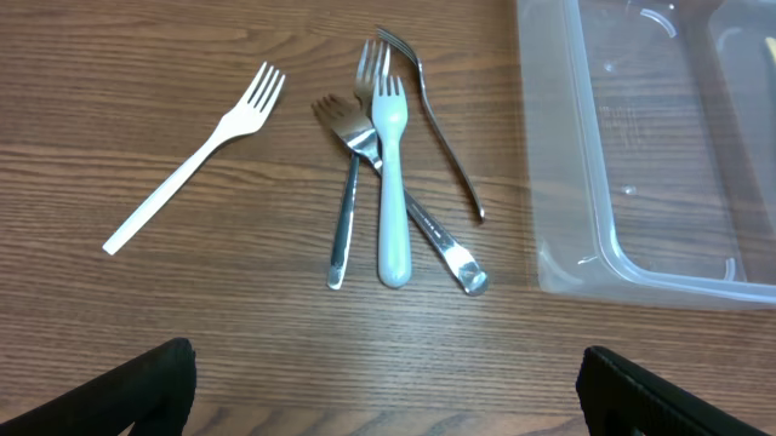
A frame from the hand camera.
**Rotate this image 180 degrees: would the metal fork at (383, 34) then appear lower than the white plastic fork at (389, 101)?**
Yes.

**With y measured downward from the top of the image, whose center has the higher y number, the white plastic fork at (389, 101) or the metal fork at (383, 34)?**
The white plastic fork.

